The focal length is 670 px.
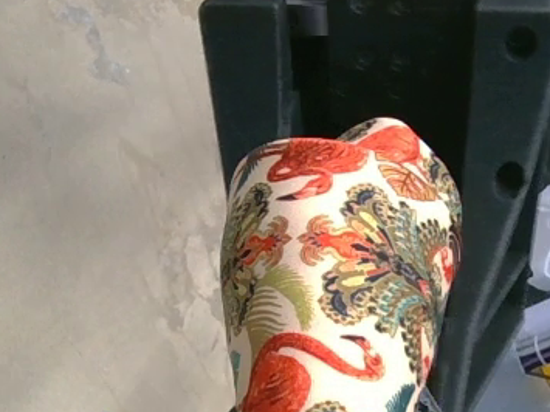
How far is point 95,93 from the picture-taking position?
43.8 centimetres

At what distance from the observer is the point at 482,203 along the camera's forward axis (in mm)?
162

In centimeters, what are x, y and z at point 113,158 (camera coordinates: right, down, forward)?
(-9.4, -2.7, 42.3)

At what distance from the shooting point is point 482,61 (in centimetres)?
15.9

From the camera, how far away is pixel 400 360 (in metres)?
0.099

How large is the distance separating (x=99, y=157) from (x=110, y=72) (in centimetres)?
7.4

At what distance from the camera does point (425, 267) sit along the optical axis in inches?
4.29

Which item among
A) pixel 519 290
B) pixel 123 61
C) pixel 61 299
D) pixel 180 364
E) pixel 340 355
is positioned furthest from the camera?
pixel 123 61

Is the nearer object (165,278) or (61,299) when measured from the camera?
(61,299)

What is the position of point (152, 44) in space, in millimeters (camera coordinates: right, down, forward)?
(-85, -115, 513)

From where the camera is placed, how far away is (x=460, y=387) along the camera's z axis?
0.156m

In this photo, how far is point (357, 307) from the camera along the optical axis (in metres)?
0.099

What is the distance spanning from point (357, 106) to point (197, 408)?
0.813ft

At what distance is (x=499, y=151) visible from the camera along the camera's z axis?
0.161 meters

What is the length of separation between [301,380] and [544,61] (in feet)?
0.342

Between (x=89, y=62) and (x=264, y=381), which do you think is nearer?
(x=264, y=381)

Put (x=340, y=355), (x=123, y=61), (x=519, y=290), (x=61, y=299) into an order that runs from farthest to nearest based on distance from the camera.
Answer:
(x=123, y=61), (x=61, y=299), (x=519, y=290), (x=340, y=355)

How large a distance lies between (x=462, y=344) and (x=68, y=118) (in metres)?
0.311

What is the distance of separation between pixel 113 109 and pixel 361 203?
360 millimetres

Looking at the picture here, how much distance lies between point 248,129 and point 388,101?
0.039 meters

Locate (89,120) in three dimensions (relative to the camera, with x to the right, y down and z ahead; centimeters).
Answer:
(-10.7, -4.9, 42.3)

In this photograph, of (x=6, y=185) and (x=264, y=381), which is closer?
(x=264, y=381)

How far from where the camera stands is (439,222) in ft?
0.378
